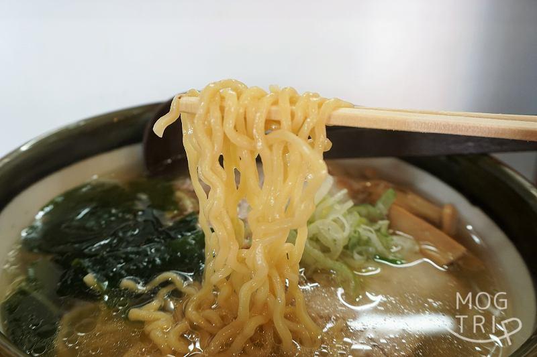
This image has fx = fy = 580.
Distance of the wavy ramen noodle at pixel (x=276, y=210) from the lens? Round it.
Maybe 0.25 m.

